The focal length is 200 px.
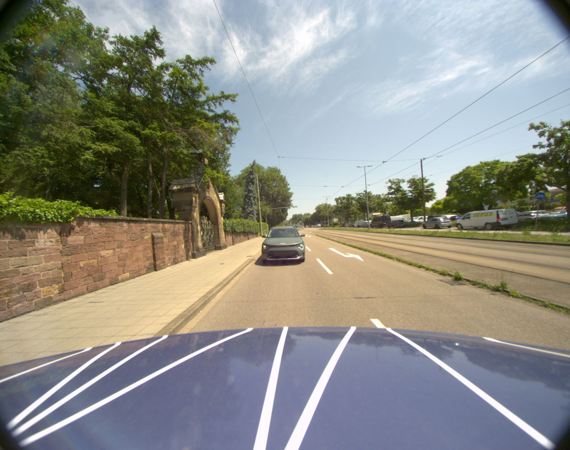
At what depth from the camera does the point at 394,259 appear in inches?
342

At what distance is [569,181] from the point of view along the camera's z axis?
51.6 ft

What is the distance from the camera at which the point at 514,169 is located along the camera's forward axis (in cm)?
1791

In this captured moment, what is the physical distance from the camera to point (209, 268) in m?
8.24

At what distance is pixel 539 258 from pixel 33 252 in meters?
14.5

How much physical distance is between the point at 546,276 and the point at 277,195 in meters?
48.1

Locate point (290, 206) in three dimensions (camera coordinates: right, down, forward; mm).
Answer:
(1033, -5254, 50769)

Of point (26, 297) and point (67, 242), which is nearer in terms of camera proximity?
point (26, 297)

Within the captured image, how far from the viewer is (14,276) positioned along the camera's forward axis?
364cm

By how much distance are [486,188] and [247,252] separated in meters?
62.2

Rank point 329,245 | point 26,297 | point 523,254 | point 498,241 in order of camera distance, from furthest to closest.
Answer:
point 329,245 → point 498,241 → point 523,254 → point 26,297

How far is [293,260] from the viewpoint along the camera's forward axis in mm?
7623

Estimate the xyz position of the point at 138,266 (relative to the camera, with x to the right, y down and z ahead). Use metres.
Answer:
(-4.87, 1.29, 6.59)

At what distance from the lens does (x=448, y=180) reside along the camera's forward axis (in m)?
53.4

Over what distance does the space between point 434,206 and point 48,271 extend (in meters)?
77.4

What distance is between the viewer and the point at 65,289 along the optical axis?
14.6 feet

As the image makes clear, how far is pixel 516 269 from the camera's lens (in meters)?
6.11

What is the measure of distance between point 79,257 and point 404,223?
39833mm

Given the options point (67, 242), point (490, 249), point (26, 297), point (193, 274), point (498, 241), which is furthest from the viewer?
point (498, 241)

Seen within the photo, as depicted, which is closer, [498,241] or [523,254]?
[523,254]

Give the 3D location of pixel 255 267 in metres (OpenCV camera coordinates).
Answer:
(-1.26, 1.68, 8.31)

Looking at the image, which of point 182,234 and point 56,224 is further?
point 182,234

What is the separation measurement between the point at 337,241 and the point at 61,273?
17.8m
